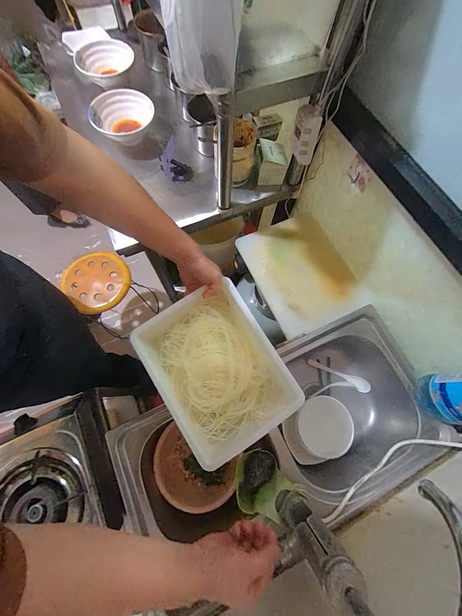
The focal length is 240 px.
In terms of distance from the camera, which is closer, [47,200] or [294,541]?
[294,541]

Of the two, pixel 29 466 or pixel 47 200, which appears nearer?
pixel 29 466

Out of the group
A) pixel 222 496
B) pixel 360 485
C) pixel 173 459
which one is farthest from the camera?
pixel 173 459

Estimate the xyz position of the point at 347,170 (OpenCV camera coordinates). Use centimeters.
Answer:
(30.3, -35.8, 63.0)

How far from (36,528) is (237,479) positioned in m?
0.392

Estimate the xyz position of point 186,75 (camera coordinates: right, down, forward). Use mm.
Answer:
(-64, -337, 350)

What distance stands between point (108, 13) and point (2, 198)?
1.332m

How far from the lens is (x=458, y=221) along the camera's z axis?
43.2 centimetres

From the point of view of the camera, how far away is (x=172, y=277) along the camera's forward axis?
1231 millimetres

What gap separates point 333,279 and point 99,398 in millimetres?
846

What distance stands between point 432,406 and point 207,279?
61.6 cm

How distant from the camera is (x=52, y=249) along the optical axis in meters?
1.541

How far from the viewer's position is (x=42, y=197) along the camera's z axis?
147.0cm

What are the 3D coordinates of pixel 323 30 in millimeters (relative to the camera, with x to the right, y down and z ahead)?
(187, -557, 486)

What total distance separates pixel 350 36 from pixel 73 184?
23.17 inches

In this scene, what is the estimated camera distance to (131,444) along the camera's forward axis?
1.802 feet

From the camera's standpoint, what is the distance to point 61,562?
0.298 m

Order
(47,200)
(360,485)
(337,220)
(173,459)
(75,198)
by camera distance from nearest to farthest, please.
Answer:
1. (75,198)
2. (360,485)
3. (173,459)
4. (337,220)
5. (47,200)

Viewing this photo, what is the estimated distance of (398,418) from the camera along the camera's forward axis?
64.0 centimetres

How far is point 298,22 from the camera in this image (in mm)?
476

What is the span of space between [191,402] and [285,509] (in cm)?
30.5

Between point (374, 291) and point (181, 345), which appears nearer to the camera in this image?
point (181, 345)

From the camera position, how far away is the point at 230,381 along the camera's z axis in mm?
505
